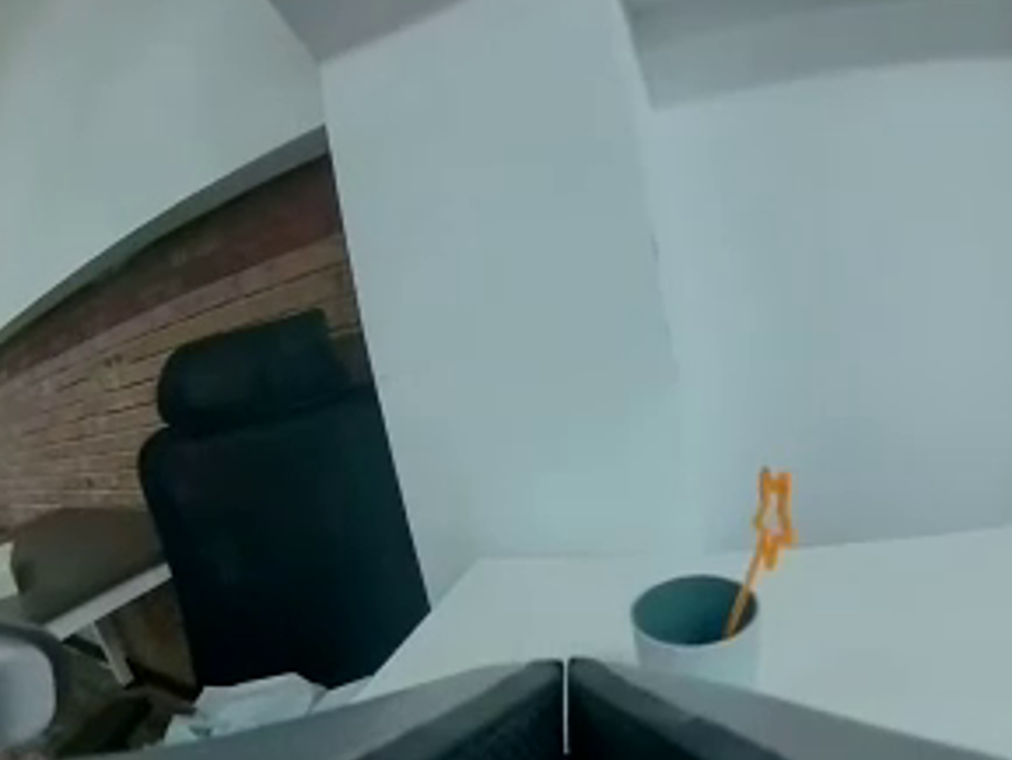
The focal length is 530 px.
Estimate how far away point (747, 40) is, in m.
0.611
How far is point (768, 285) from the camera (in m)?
0.685
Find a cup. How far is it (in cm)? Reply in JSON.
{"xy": [681, 618], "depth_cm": 33.8}
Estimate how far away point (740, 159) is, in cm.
65.6
